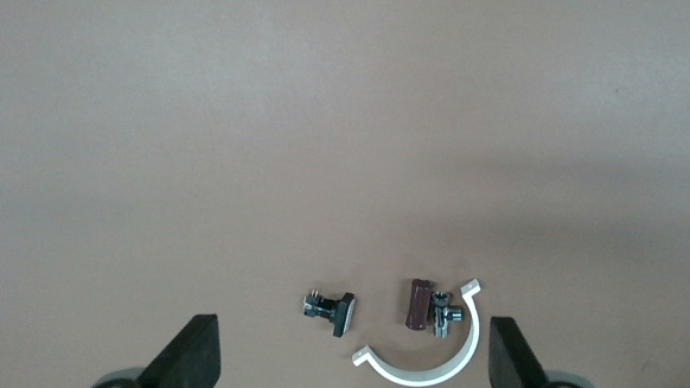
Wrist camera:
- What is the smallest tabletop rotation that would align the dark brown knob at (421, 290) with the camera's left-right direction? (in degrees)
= 82
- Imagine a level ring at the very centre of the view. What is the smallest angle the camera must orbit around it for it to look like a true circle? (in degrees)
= 12
